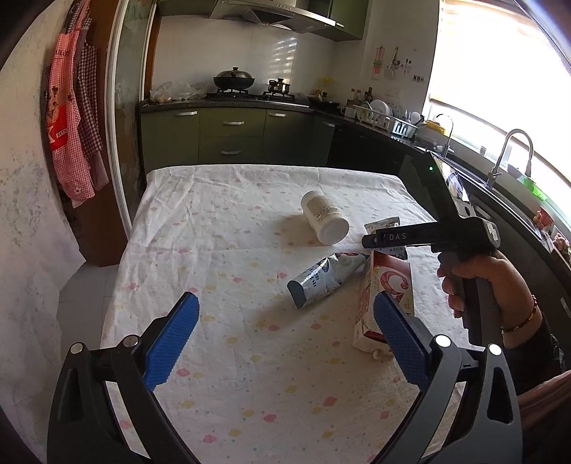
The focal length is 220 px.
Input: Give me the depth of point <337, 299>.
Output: 0.225 metres
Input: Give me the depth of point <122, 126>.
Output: 0.753 metres
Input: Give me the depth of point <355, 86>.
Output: 1.576 metres
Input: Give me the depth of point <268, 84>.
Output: 1.601 metres
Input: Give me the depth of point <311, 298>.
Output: 0.202 metres
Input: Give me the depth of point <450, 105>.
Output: 1.007 metres
